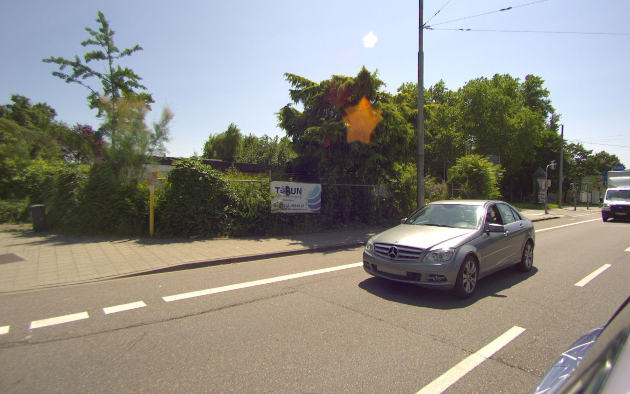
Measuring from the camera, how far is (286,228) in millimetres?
11087

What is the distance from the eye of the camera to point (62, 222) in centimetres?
1104

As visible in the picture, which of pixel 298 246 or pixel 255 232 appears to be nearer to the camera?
pixel 298 246

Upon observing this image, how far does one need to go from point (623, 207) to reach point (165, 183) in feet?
85.6

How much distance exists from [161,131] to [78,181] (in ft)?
10.2

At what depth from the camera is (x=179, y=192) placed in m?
9.89

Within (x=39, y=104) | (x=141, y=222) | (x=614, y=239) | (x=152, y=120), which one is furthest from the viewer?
(x=39, y=104)

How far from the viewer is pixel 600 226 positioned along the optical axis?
16830mm

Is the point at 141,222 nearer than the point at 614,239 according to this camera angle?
Yes

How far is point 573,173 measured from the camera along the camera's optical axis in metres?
62.2

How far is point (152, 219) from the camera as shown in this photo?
32.5 ft

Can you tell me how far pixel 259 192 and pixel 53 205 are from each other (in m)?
7.36

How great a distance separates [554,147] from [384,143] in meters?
64.3

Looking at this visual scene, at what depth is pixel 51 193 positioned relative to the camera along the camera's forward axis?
12.4 metres

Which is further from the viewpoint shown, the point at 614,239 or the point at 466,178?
the point at 466,178

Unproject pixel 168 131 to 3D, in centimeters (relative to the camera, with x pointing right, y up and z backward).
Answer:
(-488, 203, -1114)

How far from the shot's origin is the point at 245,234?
1026cm

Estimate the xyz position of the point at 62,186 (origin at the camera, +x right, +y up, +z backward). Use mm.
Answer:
(-8524, 210, -11189)

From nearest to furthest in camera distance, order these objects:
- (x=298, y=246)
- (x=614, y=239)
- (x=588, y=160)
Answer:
(x=298, y=246)
(x=614, y=239)
(x=588, y=160)

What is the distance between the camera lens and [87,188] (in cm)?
1054

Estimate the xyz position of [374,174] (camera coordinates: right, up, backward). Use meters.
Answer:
(2.78, 0.79, -14.26)

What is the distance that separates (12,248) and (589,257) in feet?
47.9

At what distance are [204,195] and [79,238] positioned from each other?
3.76m
